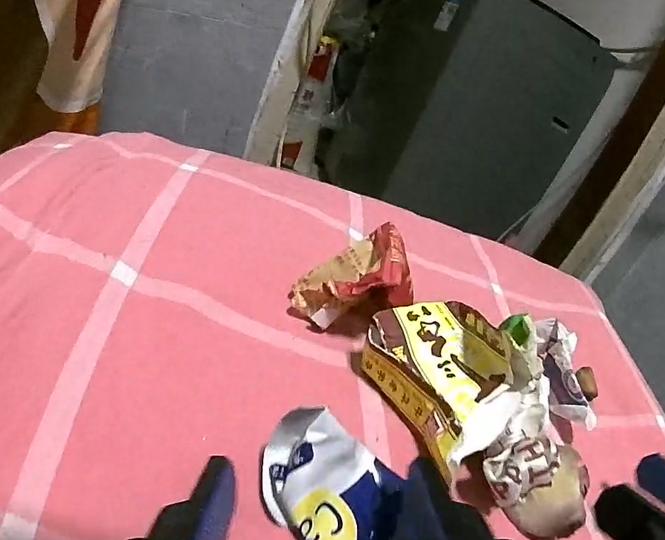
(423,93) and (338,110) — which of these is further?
(338,110)

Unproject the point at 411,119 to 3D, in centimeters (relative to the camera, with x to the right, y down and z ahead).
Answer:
(19.4, -37.7, 102.2)

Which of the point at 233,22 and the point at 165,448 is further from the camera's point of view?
the point at 233,22

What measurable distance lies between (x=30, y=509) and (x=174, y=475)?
0.140 feet

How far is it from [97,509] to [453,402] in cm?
12.6

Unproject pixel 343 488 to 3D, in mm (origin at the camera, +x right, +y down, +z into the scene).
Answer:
(3, 61, 111)

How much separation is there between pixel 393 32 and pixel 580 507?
4.353 feet

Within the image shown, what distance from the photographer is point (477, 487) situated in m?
0.14

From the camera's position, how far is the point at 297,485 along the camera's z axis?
0.356ft

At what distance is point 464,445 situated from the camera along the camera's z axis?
14.0 centimetres

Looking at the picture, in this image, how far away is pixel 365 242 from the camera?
0.636 feet

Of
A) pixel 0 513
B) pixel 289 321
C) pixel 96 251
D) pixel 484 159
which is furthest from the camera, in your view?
pixel 484 159

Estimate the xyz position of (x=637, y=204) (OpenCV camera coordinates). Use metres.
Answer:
(0.641, -0.173, 0.756)

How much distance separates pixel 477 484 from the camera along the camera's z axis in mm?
146

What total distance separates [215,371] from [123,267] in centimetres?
5.7

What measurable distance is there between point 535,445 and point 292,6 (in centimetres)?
56.7

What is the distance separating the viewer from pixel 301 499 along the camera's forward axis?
107 mm

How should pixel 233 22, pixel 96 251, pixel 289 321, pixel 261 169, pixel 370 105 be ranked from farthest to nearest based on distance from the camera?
pixel 370 105, pixel 233 22, pixel 261 169, pixel 289 321, pixel 96 251

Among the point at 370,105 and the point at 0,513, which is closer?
the point at 0,513

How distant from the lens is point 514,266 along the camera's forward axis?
0.33 meters

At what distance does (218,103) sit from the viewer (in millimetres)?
567

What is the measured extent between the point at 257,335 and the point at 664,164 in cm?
93.5

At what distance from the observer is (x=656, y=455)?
0.482 ft
